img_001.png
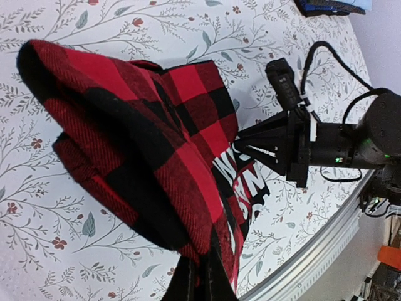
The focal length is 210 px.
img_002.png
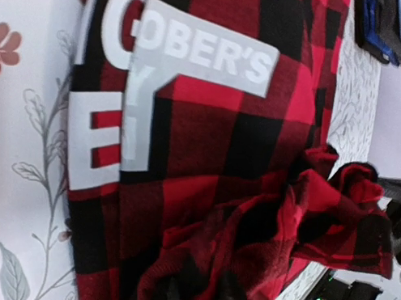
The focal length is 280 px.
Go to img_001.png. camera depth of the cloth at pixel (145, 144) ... 7.7 centimeters
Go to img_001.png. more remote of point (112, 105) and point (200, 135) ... Point (200, 135)
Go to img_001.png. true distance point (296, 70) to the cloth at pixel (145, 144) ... 37.9 centimeters
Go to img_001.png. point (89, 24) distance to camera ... 22.2 centimeters
